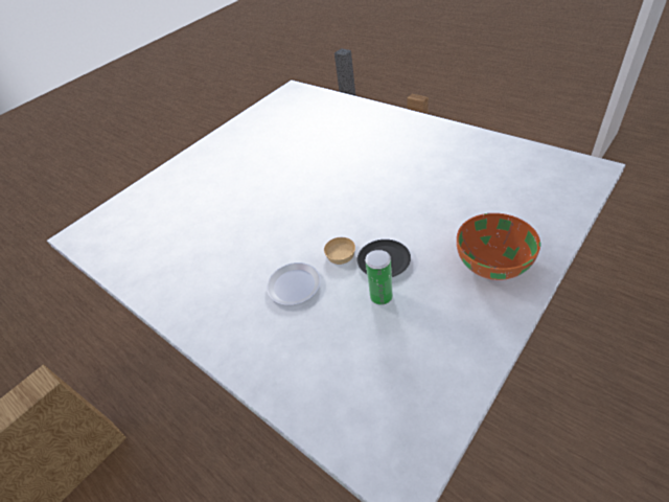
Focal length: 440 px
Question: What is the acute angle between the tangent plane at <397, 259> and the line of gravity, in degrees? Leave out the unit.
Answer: 89

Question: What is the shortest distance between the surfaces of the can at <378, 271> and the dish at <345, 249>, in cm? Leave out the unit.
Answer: 11

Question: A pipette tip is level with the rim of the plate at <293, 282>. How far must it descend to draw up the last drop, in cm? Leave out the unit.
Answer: 1

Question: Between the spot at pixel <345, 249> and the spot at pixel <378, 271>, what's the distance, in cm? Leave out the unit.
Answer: 23

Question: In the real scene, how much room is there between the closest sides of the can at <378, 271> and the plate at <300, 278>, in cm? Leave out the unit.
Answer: 12

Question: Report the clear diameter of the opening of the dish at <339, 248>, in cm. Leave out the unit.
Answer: 8

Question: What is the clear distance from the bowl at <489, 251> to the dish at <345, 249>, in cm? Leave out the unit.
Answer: 25

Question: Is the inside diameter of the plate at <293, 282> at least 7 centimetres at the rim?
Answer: Yes.

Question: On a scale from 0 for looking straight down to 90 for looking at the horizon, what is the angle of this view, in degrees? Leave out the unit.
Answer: 44

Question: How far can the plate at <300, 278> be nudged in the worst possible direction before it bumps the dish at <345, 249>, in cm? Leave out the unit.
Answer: 4

